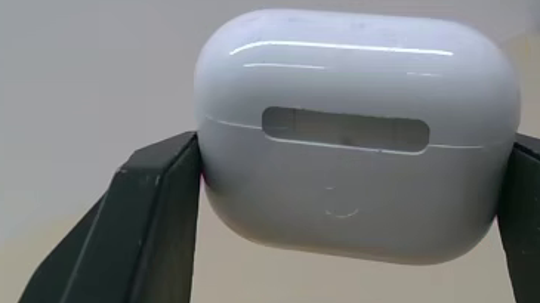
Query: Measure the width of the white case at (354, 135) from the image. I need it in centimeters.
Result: 4.7 cm.
